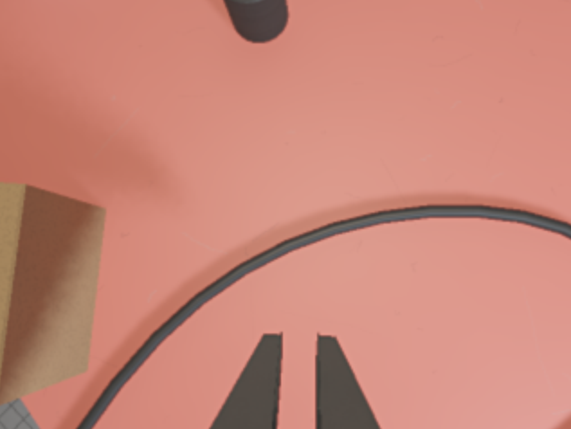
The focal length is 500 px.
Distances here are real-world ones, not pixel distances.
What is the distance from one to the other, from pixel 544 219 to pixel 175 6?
183 mm

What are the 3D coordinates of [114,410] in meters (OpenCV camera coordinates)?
(-0.070, 0.081, 0.209)

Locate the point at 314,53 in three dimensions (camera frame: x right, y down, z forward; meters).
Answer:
(0.013, -0.070, 0.221)

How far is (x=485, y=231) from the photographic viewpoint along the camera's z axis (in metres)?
0.205

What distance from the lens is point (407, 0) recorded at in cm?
22.0

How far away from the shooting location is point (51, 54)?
0.760ft

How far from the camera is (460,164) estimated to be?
209 mm

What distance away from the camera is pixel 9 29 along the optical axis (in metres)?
0.235

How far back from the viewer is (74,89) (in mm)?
228

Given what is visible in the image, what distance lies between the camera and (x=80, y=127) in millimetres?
226

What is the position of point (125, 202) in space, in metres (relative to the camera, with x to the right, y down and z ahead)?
(-0.069, -0.005, 0.220)

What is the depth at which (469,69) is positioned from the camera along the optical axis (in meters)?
0.214

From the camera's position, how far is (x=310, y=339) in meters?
0.206
